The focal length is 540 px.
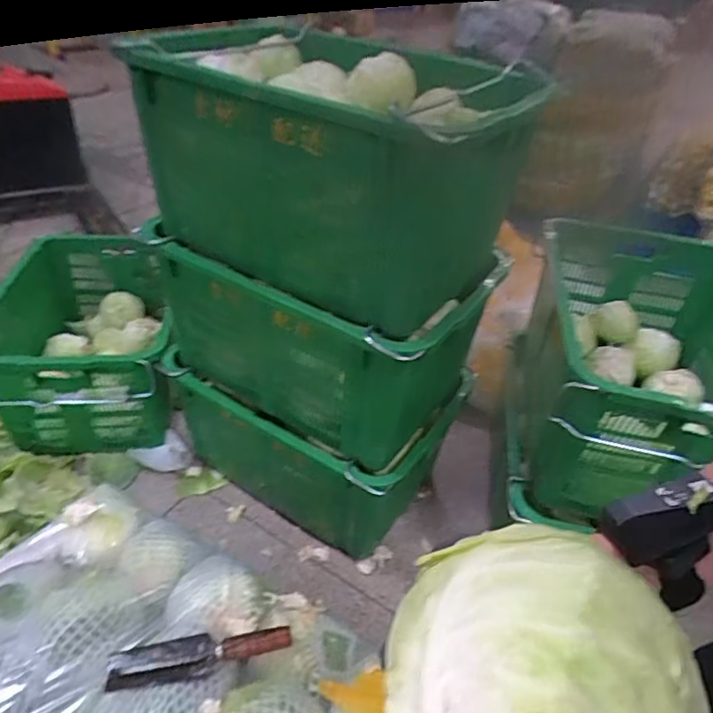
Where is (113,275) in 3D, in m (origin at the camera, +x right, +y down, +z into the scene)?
(-0.828, -0.275, 1.852)

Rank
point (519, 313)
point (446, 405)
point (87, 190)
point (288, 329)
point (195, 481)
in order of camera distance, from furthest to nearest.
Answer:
point (87, 190) → point (519, 313) → point (195, 481) → point (446, 405) → point (288, 329)

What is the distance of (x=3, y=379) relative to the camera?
1254 millimetres

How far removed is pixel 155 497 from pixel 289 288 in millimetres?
740

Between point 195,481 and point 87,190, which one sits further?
point 87,190

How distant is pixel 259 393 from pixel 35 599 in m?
0.551

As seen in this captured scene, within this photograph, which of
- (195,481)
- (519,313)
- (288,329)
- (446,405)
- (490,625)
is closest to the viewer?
(490,625)

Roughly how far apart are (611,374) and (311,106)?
1.097 meters

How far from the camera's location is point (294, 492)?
1339 mm

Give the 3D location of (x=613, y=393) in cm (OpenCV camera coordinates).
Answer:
(40.7, 5.8, 86.1)

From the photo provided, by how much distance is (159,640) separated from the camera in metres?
0.785

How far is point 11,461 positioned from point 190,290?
0.661m

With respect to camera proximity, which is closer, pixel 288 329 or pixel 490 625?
pixel 490 625

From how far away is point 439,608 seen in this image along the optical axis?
24.7cm

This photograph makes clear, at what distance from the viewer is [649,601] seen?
0.786ft

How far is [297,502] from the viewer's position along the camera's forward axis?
4.485 feet

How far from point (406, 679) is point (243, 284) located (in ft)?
2.672

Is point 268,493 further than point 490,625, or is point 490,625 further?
point 268,493

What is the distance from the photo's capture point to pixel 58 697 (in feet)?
2.351

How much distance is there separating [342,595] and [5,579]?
726mm

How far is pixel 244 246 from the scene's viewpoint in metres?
0.982

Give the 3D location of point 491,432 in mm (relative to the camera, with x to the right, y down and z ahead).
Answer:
(442, 250, 1785)

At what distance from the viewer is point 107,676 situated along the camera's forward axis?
2.427 feet
